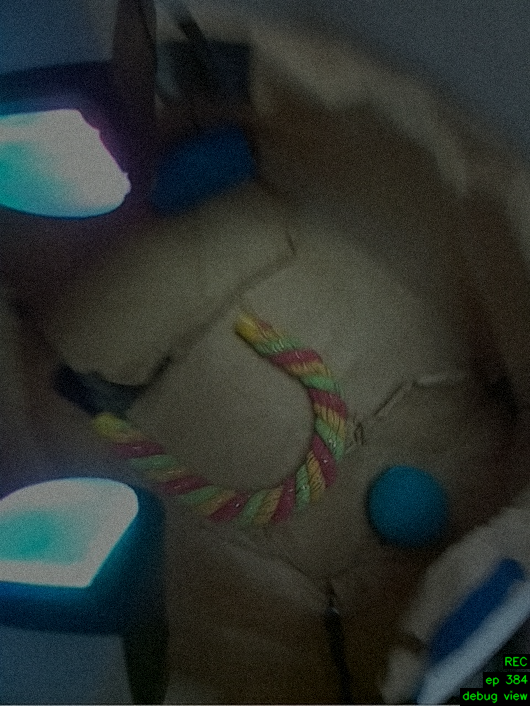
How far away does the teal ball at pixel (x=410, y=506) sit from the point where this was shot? The depth is 175 millimeters.
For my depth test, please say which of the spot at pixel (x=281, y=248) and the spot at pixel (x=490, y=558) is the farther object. The spot at pixel (x=281, y=248) sits farther back.
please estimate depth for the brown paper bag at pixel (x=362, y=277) The brown paper bag at pixel (x=362, y=277) sits about 213 millimeters away.
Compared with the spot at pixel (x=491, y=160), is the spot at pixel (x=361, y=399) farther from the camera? yes
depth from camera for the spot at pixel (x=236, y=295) About 210 millimeters from the camera.
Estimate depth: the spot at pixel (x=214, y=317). Somewhere near 209 millimeters.
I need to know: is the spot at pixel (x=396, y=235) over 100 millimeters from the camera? yes
